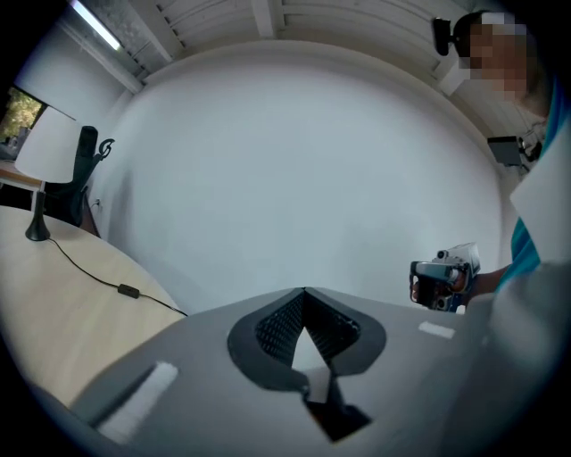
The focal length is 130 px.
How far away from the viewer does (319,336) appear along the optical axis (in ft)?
0.277

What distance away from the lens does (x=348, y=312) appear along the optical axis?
6.5 cm

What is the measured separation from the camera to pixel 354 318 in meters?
0.059

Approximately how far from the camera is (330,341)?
73 millimetres

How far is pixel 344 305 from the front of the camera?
0.237 feet

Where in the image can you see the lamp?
(50, 142)

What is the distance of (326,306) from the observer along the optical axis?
7.7cm

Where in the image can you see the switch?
(128, 290)
